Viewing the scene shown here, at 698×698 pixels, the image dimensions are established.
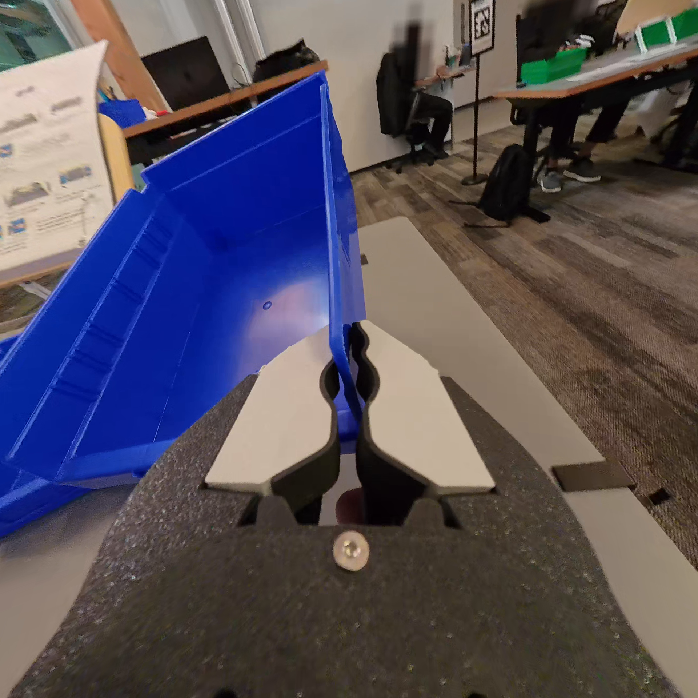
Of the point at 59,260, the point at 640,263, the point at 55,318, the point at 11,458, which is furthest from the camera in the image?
the point at 640,263

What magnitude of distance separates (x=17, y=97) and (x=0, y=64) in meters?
5.250

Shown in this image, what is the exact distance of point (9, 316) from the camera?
3374mm

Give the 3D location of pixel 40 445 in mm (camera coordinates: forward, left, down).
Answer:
(175, 185, 58)

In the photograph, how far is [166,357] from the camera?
0.851 ft

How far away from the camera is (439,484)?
0.208 feet

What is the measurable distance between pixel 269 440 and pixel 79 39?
4778mm

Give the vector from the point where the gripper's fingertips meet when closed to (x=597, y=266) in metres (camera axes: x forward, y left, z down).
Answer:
(1.347, -1.264, -0.410)

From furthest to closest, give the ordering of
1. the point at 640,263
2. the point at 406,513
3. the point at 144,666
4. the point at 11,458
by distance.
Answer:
1. the point at 640,263
2. the point at 11,458
3. the point at 406,513
4. the point at 144,666

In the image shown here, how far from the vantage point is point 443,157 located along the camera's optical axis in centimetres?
372.2

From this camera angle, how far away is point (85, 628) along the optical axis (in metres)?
0.043

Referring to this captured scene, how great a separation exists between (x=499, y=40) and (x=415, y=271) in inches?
214.23

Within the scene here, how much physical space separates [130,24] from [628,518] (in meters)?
4.615

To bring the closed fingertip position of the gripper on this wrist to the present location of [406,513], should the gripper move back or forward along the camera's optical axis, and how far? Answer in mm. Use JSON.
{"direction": "back", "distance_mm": 72}

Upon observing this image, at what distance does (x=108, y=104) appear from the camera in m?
1.305

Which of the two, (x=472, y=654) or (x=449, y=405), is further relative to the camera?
(x=449, y=405)

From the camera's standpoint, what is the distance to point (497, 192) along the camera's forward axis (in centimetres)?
204.4

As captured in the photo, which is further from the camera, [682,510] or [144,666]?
[682,510]

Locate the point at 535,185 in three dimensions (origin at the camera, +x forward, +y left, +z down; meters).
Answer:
(2.380, -1.517, -1.328)

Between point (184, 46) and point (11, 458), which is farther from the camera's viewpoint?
point (184, 46)

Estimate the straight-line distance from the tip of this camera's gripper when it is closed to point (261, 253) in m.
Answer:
0.221

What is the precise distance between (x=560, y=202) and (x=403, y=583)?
275.8cm

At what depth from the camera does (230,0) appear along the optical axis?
3047 mm

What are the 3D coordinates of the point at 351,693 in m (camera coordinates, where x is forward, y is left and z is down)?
(0.036, 0.000, 0.043)

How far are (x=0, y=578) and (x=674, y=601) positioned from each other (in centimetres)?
52.0

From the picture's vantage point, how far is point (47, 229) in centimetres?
47.1

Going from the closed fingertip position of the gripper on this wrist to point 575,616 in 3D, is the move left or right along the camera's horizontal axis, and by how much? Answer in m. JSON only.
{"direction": "right", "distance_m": 0.032}
